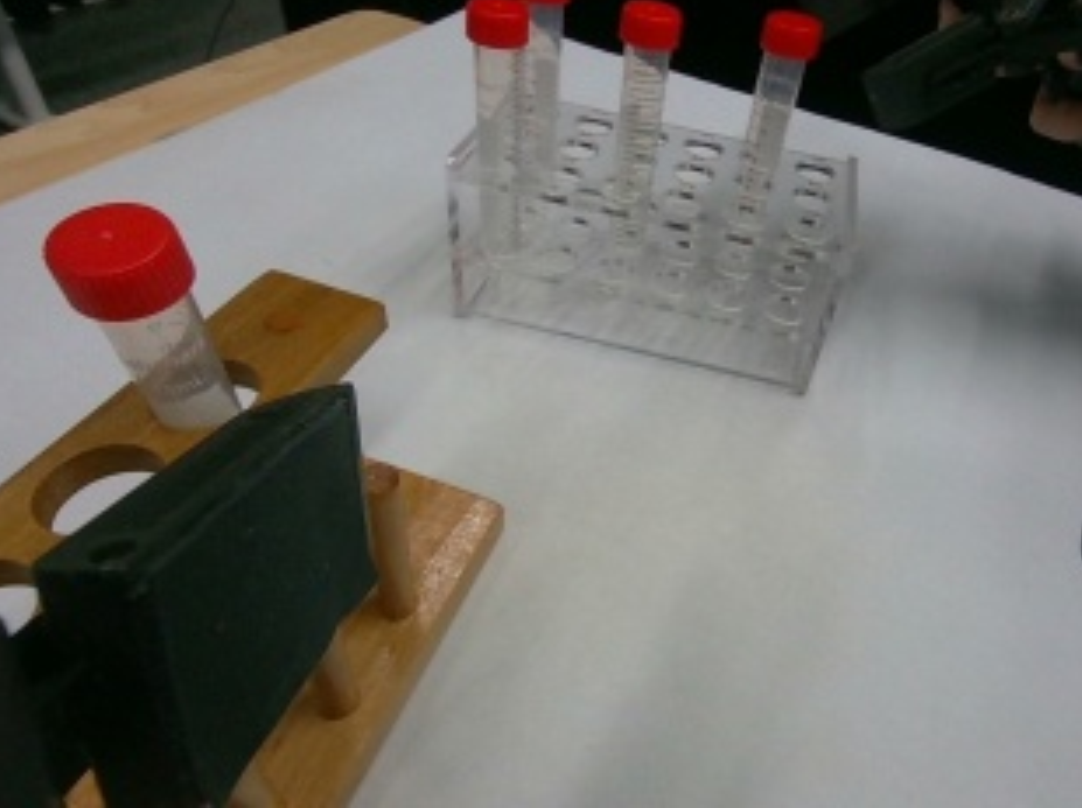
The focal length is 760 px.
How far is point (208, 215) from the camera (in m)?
0.362
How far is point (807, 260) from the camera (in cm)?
27.9
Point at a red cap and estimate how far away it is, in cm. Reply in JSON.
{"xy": [120, 267], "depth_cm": 12.9}
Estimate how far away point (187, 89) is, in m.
0.489
